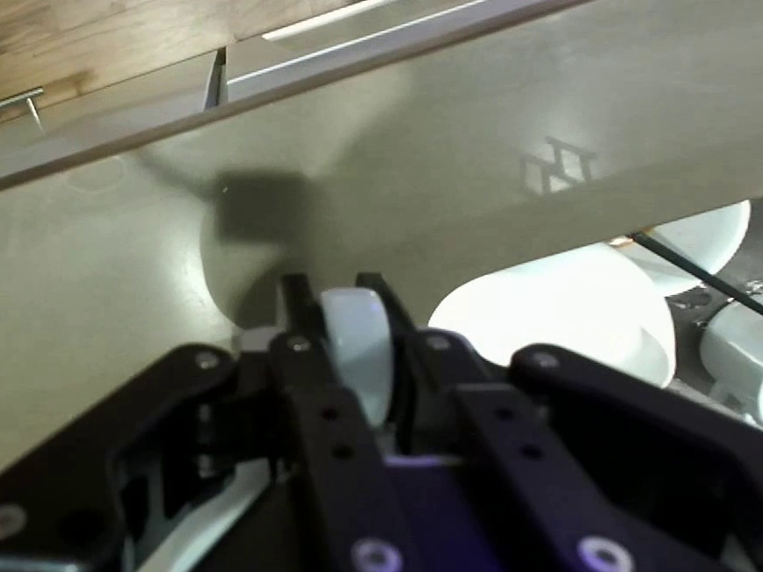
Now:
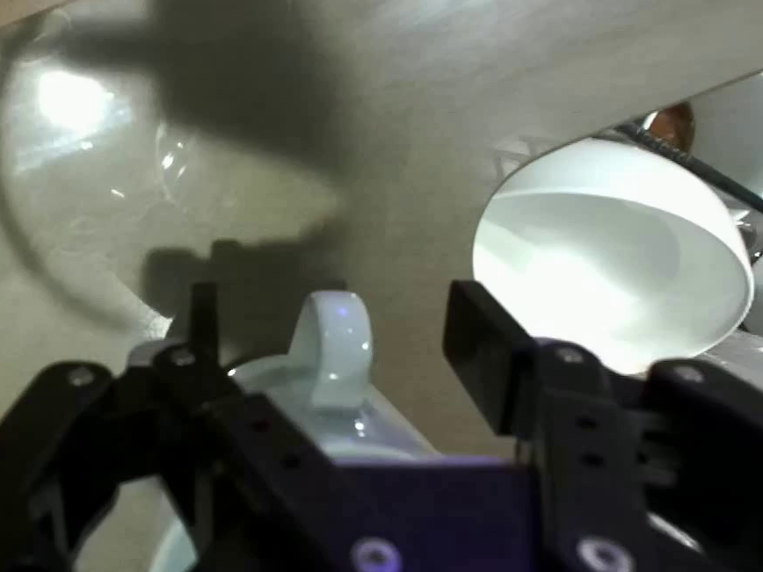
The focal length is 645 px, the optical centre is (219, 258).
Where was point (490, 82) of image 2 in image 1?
[444, 221]
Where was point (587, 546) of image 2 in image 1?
on the gripper
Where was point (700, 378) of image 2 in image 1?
on the gripper
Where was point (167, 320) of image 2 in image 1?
hidden
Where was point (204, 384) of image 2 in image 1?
on the gripper
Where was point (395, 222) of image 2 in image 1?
hidden
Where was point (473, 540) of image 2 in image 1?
on the gripper
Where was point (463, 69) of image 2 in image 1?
[424, 211]
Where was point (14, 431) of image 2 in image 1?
on the gripper
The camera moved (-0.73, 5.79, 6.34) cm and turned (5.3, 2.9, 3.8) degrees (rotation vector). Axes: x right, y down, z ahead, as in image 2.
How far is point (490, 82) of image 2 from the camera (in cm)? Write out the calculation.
Match in image 1: (444, 221)
Lens distortion: small
With the camera's turn undone = (444, 221) rotated by (-5.3, -2.9, -3.8) degrees = (407, 267)
Parallax in y = 267 − 82 = 185 px
Pixels from centre = 267 − 258 = 9 px
Depth = (focal length × move down − pixels from centre × move ahead) / parallax = (645 × 5.79 − 9 × 6.34) / 185 = (3734.55 − 57.06) / 185 = 3677.49 / 185 = 19.9 cm
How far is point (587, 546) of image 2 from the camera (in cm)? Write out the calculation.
Match in image 1: it moves with the camera, so can't triangulate
Estimated depth ≈ 7.0 cm
